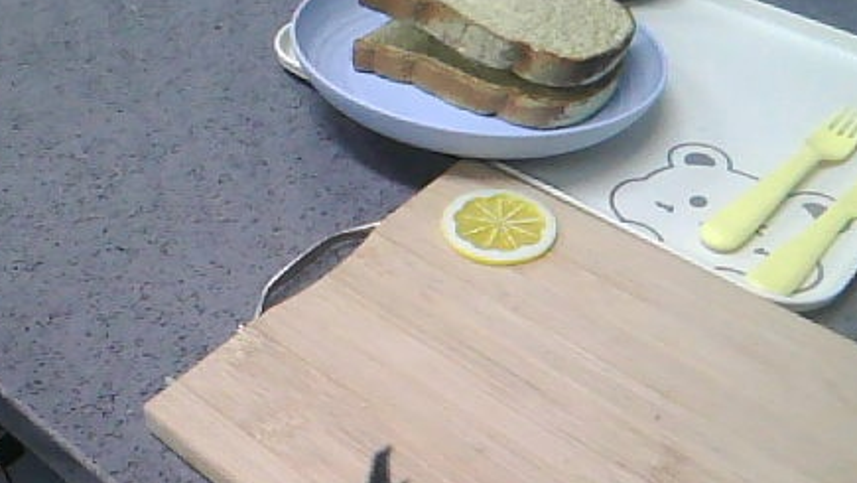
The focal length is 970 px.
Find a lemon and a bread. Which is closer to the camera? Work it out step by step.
Lemon: at (495, 227), depth ≈ 49.3 cm
Bread: at (398, 50), depth ≈ 57.4 cm
Compare the depths: 49.3 < 57.4
Closer to the camera: lemon
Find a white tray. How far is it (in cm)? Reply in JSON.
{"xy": [757, 71], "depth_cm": 62.2}
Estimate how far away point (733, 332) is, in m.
0.445
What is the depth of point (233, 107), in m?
0.605
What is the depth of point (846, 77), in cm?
61.5
